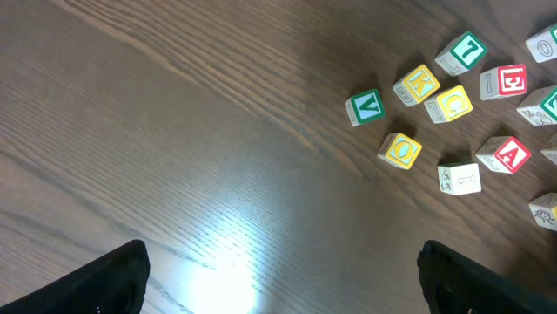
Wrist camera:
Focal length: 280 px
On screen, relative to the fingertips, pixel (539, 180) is higher.
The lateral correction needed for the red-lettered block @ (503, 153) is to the right.
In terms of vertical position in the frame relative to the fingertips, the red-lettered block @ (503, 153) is further up.
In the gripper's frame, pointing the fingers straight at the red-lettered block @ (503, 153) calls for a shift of 23.5 cm to the right and 5.4 cm down.
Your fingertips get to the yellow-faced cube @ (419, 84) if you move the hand 14.5 cm to the right, 1.1 cm up and 22.7 cm forward.
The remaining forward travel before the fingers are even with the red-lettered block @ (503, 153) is 19.6 cm.
